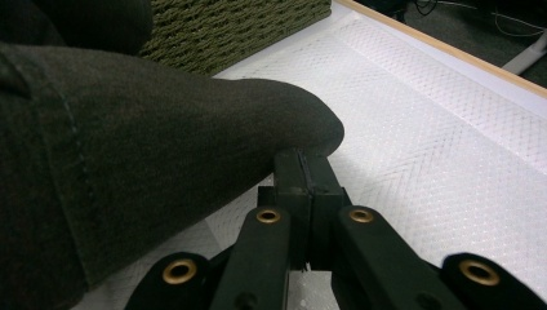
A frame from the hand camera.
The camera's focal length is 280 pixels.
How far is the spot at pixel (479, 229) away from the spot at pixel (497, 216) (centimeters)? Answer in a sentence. distance from the spot at pixel (479, 229) to the spot at pixel (497, 216) is roughly 1.9cm
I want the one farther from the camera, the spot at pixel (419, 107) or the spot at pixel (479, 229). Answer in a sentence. Between the spot at pixel (479, 229) and the spot at pixel (419, 107), the one that lies farther from the camera is the spot at pixel (419, 107).
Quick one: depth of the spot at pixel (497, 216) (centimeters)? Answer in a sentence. Looking through the camera, the spot at pixel (497, 216) is about 20.3cm away.
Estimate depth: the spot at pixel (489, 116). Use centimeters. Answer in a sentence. Seen from the camera, the spot at pixel (489, 116) lies at a depth of 25.5cm.
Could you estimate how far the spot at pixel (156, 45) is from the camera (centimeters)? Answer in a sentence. The z-distance from the camera to the spot at pixel (156, 45) is 25.4cm.
